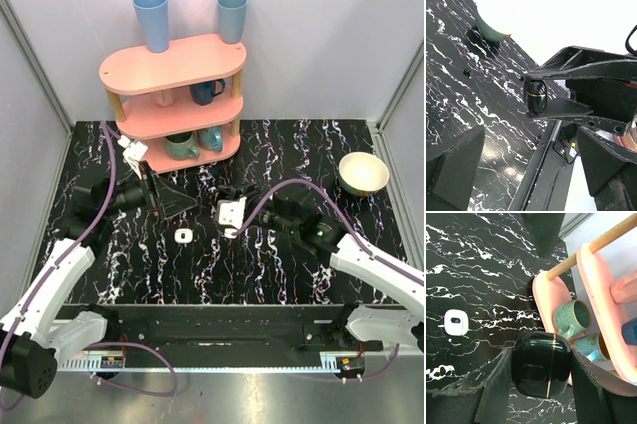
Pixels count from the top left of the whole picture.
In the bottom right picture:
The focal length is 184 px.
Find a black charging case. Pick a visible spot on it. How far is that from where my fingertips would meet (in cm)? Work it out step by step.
Where the fingertips would meet: at (541, 351), depth ~ 14.9 cm
Black charging case: at (541, 365), depth ~ 12.6 cm
Ahead = object depth - fingertip depth = 12.6 - 14.9 = -2.3 cm
Right of the fingertips ~ 0.0 cm
Down from the fingertips ~ 0.7 cm
Total distance = sqrt(ahead**2 + right**2 + down**2) = sqrt((-2.3)**2 + 0.0**2 + 0.7**2) = 2.4 cm
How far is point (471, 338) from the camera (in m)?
0.399
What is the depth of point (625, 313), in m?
0.555
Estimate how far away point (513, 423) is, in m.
0.411
